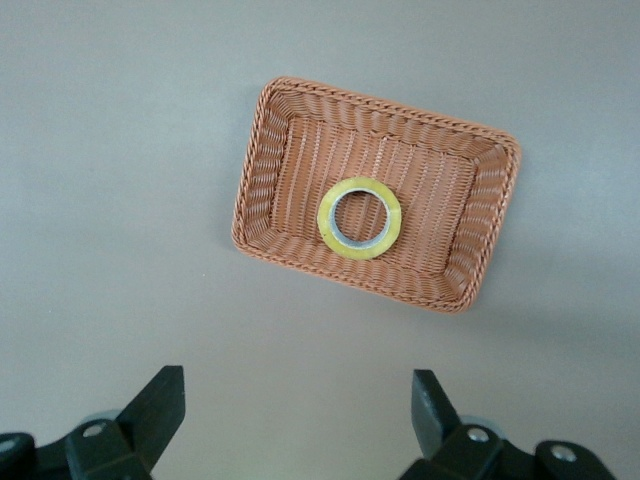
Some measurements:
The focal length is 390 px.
Are the gripper fingertips closer than 20 cm to the tape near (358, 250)? Answer yes or no. -> no
